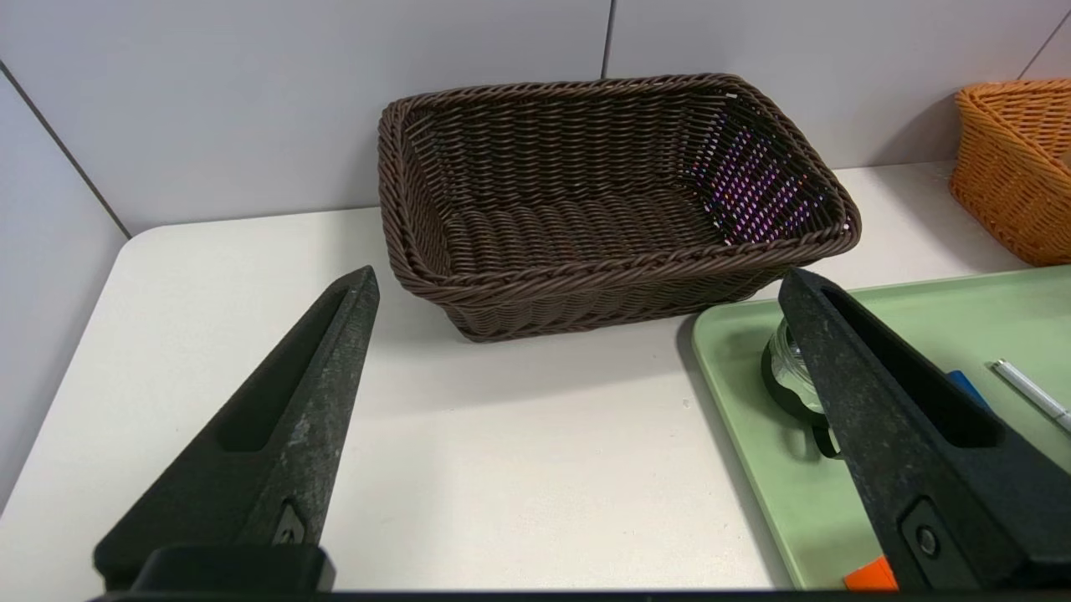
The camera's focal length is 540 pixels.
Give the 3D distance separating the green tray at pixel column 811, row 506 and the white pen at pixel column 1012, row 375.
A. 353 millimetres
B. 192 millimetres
B
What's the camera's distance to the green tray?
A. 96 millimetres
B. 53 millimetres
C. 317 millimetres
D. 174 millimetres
C
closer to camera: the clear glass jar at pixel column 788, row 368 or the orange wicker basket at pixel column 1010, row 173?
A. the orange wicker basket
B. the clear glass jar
B
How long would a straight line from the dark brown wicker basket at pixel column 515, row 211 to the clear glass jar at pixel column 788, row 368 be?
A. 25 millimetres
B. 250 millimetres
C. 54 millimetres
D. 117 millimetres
B
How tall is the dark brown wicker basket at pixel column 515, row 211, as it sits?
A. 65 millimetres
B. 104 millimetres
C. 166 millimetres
B
